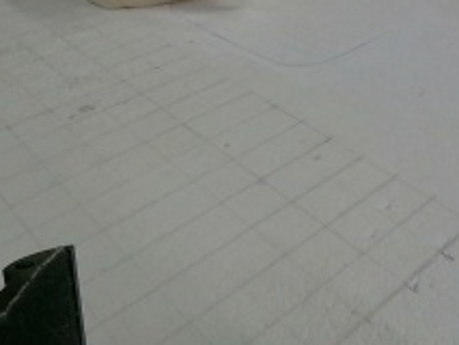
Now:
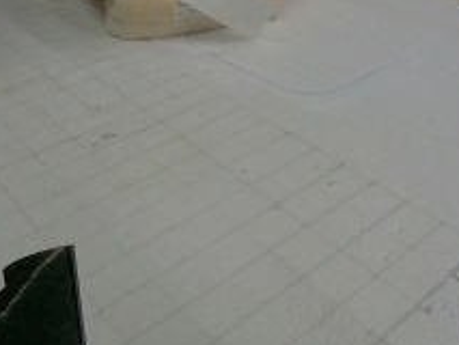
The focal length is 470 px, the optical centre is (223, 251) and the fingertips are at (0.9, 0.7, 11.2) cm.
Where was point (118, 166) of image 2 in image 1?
[96, 139]
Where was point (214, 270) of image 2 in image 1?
[194, 247]
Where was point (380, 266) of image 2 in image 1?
[366, 243]
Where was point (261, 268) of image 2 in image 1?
[243, 245]
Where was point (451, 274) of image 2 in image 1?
[440, 252]
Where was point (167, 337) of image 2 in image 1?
[143, 317]
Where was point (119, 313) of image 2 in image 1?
[93, 292]
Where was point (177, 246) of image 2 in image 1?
[156, 223]
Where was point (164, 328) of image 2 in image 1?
[141, 308]
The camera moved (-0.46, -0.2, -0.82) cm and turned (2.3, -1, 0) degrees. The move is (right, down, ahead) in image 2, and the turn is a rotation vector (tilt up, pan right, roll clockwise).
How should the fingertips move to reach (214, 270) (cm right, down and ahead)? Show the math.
Match in image 1: (194, 247)
Lens distortion: small
Without the rotation = (194, 247) rotated by (-2.3, 1, 0) degrees = (202, 266)
Parallax in x = 202 − 214 = -12 px
Pixels from centre = 202 − 223 = -21 px
Depth = (focal length × move right − pixels from centre × move ahead) / parallax = (470 × (-0.46) − (-21) × (-0.82)) / (-12) = (-216.2 − 17.22) / (-12) = -233.42 / (-12) = 19.5 cm
Right of the camera = (x − centre x) × depth / focal length = (214 − 223) × 19.5 / 470 = -0.4 cm
Down from the camera = (y − centre y) × depth / focal length = (270 − 251) × 19.5 / 470 = 0.8 cm
Offset = (right, down, depth) − fingertips = (-0.4, 0.8, 19.5) − (0.9, 0.7, 11.2) = (-1.3, 0.1, 8.3) cm
Is that point where the fingertips would close? no
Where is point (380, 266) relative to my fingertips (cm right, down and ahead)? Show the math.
Match in image 1: (366, 243)
Lens distortion: small
Without the rotation = (366, 243) rotated by (-2.3, 1, 0) degrees = (375, 262)
Parallax in x = 375 − 380 = -5 px, too small to triangulate
Depth ≈ 19.3 cm
Right of the camera = (x − centre x) × depth / focal length = (380 − 223) × 19.3 / 470 = 6.4 cm
Down from the camera = (y − centre y) × depth / focal length = (266 − 251) × 19.3 / 470 = 0.6 cm
Offset = (right, down, depth) − fingertips = (6.4, 0.6, 19.3) − (0.9, 0.7, 11.2) = (5.5, -0.1, 8.1) cm
Is that point where the fingertips would close? no
